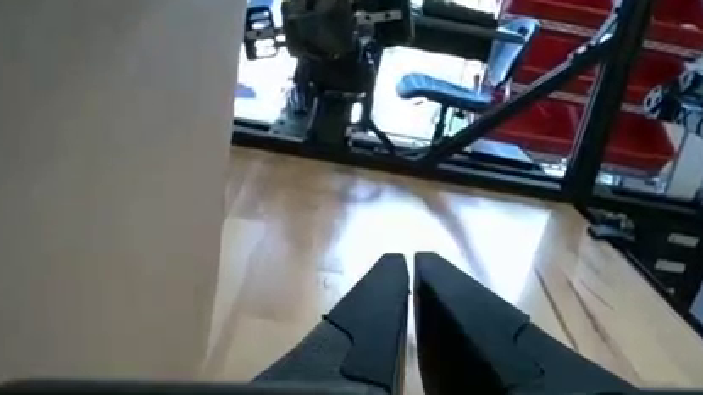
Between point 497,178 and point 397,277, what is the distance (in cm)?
66.9

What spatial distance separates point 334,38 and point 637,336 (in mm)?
377

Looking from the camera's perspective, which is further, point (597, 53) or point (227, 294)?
point (597, 53)

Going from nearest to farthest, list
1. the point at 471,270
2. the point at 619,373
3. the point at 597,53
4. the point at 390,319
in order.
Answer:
the point at 390,319
the point at 619,373
the point at 471,270
the point at 597,53

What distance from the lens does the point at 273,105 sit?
31.19 inches

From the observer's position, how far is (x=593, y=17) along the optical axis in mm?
2486

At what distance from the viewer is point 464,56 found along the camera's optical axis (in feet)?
3.361

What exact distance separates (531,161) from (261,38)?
434mm

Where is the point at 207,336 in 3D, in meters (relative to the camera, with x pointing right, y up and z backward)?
(-0.090, -0.087, -0.347)

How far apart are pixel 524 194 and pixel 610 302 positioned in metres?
0.280

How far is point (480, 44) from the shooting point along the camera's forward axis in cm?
101.6

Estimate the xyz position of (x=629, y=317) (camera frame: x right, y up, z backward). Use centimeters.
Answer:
(23.4, -10.1, -45.8)

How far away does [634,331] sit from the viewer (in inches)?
17.29

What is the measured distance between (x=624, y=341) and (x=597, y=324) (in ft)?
0.076

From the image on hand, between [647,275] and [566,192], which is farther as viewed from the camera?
[566,192]

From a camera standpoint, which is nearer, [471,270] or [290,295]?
[290,295]

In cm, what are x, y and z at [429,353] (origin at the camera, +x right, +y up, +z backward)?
(1.2, -2.3, -8.2)

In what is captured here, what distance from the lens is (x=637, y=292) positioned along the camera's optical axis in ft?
1.650

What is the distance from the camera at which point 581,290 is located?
1.604 ft

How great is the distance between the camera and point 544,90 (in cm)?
71.9

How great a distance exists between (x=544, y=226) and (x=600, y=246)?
6.2 centimetres

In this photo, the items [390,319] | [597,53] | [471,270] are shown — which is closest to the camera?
[390,319]

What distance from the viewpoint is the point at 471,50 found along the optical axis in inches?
40.18
